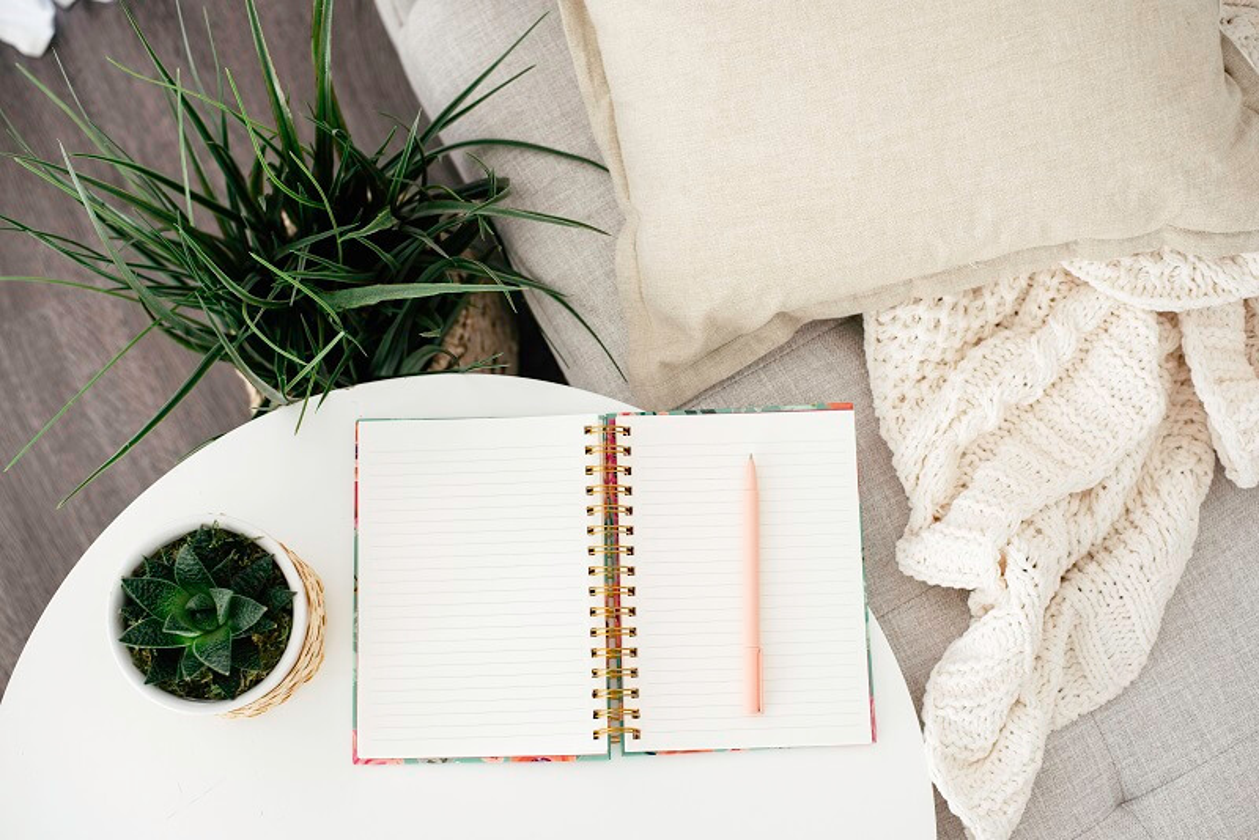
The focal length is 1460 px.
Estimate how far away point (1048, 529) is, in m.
0.907
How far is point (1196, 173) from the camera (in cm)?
84.3
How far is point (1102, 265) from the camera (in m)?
0.906
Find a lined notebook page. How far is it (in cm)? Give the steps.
Pixel: (472, 589)
Edges: (469, 422), (476, 755)
Span in the image = sqrt((476 - 469)^2 + (755 - 422)^2) = 333 px
Physical span ≈ 19.5 cm
Depth = focal length * physical span / span in the image = 1460 * 19.5 / 333 = 85.5 cm
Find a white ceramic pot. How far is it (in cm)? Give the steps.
Pixel: (151, 549)
Edges: (109, 607), (309, 620)
Span in the image = sqrt((309 - 109)^2 + (620 - 607)^2) = 200 px
Physical span ≈ 10.7 cm
Depth = focal length * physical span / span in the image = 1460 * 10.7 / 200 = 78.1 cm
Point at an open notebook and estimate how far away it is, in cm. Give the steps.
Pixel: (605, 584)
Edges: (359, 598), (860, 574)
Span in the image = sqrt((860 - 359)^2 + (598 - 574)^2) = 502 px
Physical span ≈ 29.3 cm
Depth = focal length * physical span / span in the image = 1460 * 29.3 / 502 = 85.2 cm
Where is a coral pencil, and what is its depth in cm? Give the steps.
Pixel: (753, 590)
Edges: (749, 455), (756, 713)
Span in the image = sqrt((756 - 749)^2 + (713 - 455)^2) = 258 px
Physical span ≈ 14.9 cm
Depth = focal length * physical span / span in the image = 1460 * 14.9 / 258 = 84.3 cm
